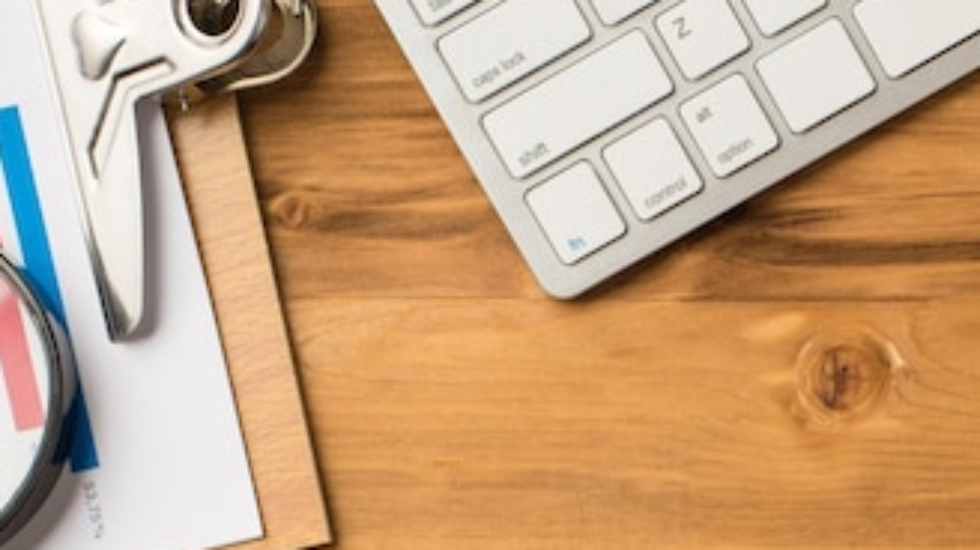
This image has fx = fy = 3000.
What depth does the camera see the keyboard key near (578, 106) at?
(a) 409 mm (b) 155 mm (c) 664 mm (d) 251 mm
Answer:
c
